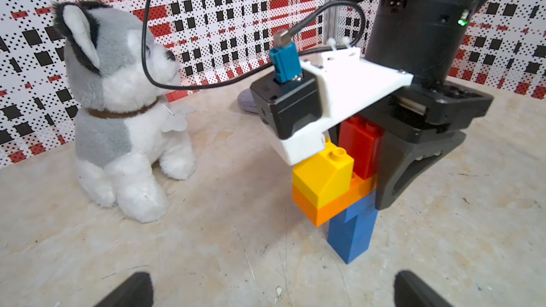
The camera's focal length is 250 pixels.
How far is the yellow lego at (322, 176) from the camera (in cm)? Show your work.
Actual size ≈ 4.2 cm
Opposite edges: (302, 193), (349, 155)
Size in the image = √((349 − 302)² + (193 − 155)²) = 60 px
Depth = focal length × actual size / size in the image = 250 × 4.2 / 60 = 17.5 cm
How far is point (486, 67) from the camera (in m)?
0.616
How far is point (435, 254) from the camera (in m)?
0.268
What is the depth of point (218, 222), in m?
0.316
